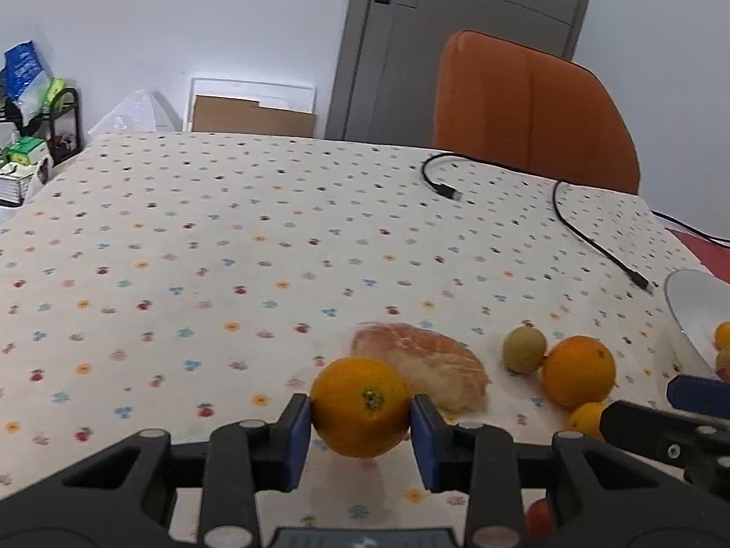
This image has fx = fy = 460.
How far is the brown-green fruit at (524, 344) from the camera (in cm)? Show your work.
Actual size ≈ 2.6 cm
Edge pixels: (517, 373), (530, 327)
Size in pixels = sqrt((530 - 517)^2 + (373 - 327)^2) = 48 px
Distance from the camera = focal length * actual size / size in pixels = 460 * 2.6 / 48 = 24.9 cm
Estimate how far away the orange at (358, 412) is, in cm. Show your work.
Actual size ≈ 3.3 cm
Edge pixels: (357, 457), (361, 358)
Size in pixels = sqrt((361 - 357)^2 + (457 - 358)^2) = 99 px
Distance from the camera = focal length * actual size / size in pixels = 460 * 3.3 / 99 = 15.3 cm
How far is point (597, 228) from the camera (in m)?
0.442
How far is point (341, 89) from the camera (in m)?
1.555
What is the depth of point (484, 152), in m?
0.571
